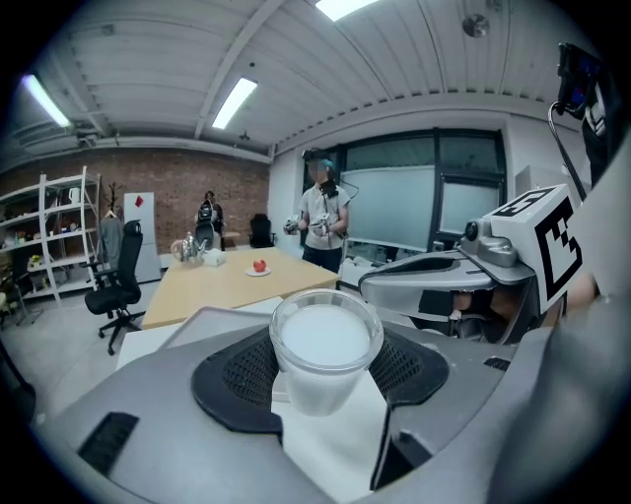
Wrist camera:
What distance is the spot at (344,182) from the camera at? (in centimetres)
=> 261 centimetres
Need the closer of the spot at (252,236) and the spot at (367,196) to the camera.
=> the spot at (367,196)
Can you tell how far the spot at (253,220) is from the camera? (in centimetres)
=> 348 centimetres
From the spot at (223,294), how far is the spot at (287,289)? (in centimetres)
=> 30 centimetres
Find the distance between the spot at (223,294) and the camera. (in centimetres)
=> 59 centimetres
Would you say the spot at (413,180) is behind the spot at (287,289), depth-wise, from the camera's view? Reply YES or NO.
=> YES
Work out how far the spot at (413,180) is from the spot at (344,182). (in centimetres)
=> 121 centimetres
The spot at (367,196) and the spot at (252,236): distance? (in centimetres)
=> 274 centimetres
